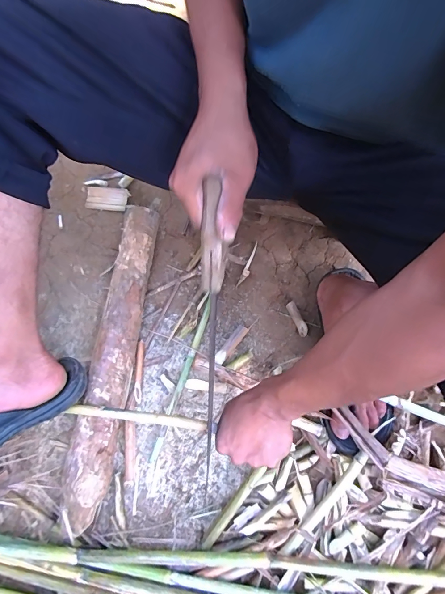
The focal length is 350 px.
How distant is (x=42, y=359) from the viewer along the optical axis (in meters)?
0.48

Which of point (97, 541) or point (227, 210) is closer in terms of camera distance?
point (227, 210)

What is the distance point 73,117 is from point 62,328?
35.2 cm

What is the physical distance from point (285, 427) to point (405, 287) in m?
0.23

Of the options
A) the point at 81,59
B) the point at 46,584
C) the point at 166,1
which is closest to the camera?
the point at 81,59

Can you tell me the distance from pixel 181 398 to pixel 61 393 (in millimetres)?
174

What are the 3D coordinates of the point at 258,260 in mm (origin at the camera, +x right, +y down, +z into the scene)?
(66, -66, 638)

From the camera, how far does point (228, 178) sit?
0.30m

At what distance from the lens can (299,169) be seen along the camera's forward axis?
376 mm

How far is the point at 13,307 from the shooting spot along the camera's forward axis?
44.7 centimetres

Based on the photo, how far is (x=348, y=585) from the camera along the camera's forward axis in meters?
0.46

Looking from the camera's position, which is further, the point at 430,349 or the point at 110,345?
the point at 110,345

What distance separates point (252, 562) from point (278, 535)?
0.05 metres

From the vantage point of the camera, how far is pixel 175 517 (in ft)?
1.65

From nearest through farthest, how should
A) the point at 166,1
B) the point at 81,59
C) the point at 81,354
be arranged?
the point at 81,59
the point at 81,354
the point at 166,1

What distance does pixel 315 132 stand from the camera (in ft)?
1.16

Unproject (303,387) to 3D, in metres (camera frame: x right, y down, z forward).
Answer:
(0.080, 0.089, 0.344)

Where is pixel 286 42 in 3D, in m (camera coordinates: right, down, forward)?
(0.048, -0.193, 0.265)

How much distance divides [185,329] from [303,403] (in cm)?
27.6

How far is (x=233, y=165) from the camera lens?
0.30 m

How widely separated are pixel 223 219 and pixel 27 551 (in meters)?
0.50

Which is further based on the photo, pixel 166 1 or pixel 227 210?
pixel 166 1

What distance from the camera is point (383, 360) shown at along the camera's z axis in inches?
10.47
